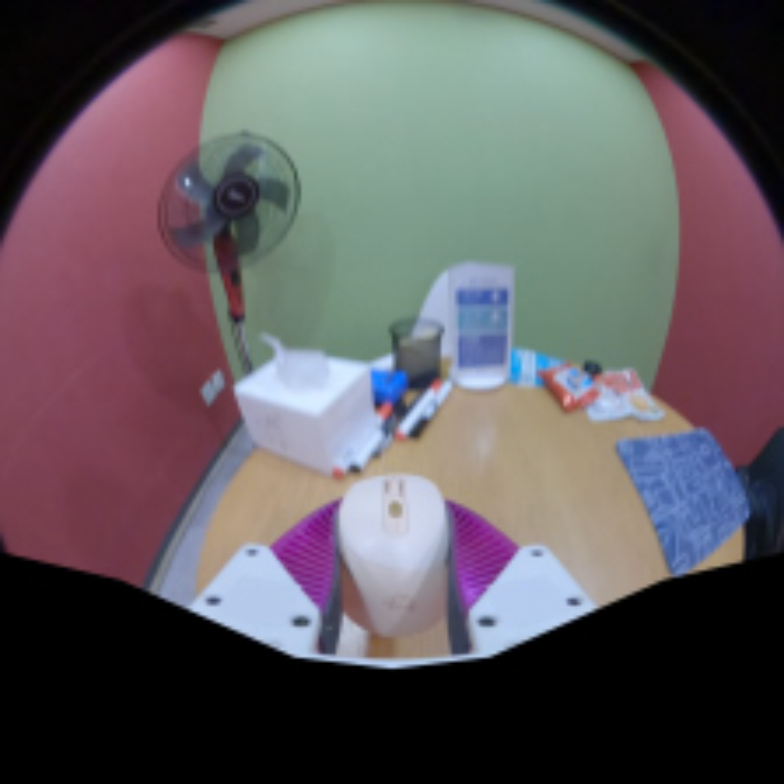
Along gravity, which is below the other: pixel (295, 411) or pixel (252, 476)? pixel (252, 476)
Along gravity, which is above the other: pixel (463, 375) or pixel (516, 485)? pixel (463, 375)
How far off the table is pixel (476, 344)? 7.5 centimetres
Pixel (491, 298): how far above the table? 15.1 centimetres
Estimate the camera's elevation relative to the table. 27.4 centimetres
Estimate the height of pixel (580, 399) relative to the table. 1.6 centimetres
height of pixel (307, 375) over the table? 11.4 centimetres
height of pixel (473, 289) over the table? 16.5 centimetres
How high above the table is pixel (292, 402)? 9.5 centimetres
